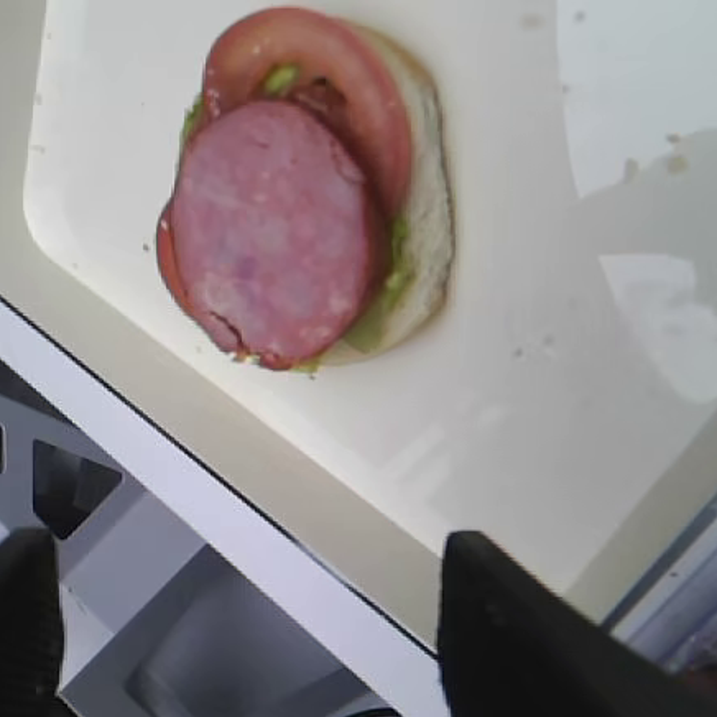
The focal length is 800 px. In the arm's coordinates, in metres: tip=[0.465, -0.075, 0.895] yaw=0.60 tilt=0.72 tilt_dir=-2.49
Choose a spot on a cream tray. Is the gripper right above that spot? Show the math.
Cream tray: at (510, 397)
Going straight down, the gripper lands at: (553, 366)
Gap right in the image ≈ -0.009 m
Gap up in the image ≈ -0.011 m
Image right, in the arm's axes = (cos(yaw), sin(yaw)) = (cos(0.60), sin(0.60)) = (0.825, 0.565)
Image up, in the arm's axes = (-sin(yaw), cos(yaw)) = (-0.565, 0.825)
Move = gap right × image right + gap up × image up = -0.009 × (0.825, 0.565) + (-0.011) × (-0.565, 0.825) = (-0.001, -0.014) m
Goal = tip + move = (0.465, -0.075) + (-0.001, -0.014) = (0.464, -0.089) m
Length of the move = √((-0.001)² + (-0.014)²) = 0.014 m
Lined up (within 0.02 m)? 0.014 < 0.02, so yes
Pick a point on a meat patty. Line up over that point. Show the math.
Meat patty: at (275, 226)
Going straight down, the gripper lands at: (553, 366)
Gap right in the image ≈ -0.056 m
Gap up in the image ≈ 0.033 m
Image right, in the arm's axes = (cos(yaw), sin(yaw)) = (cos(0.60), sin(0.60)) = (0.825, 0.565)
Image up, in the arm's axes = (-sin(yaw), cos(yaw)) = (-0.565, 0.825)
Move = gap right × image right + gap up × image up = -0.056 × (0.825, 0.565) + 0.033 × (-0.565, 0.825) = (-0.065, -0.004) m
Goal = tip + move = (0.465, -0.075) + (-0.065, -0.004) = (0.400, -0.079) m
Length of the move = √((-0.065)² + (-0.004)²) = 0.065 m
Already lined up (within 0.02 m)? 0.065 ≥ 0.02, so no
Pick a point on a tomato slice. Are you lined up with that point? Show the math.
Tomato slice: at (295, 50)
Going straight down, the gripper lands at: (553, 366)
Gap right in the image ≈ -0.062 m
Gap up in the image ≈ 0.071 m
Image right, in the arm's axes = (cos(yaw), sin(yaw)) = (cos(0.60), sin(0.60)) = (0.825, 0.565)
Image up, in the arm's axes = (-sin(yaw), cos(yaw)) = (-0.565, 0.825)
Move = gap right × image right + gap up × image up = -0.062 × (0.825, 0.565) + 0.071 × (-0.565, 0.825) = (-0.091, 0.024) m
Goal = tip + move = (0.465, -0.075) + (-0.091, 0.024) = (0.374, -0.051) m
Length of the move = √((-0.091)² + 0.024²) = 0.094 m
Lined up (within 0.02 m)? 0.094 ≥ 0.02, so no
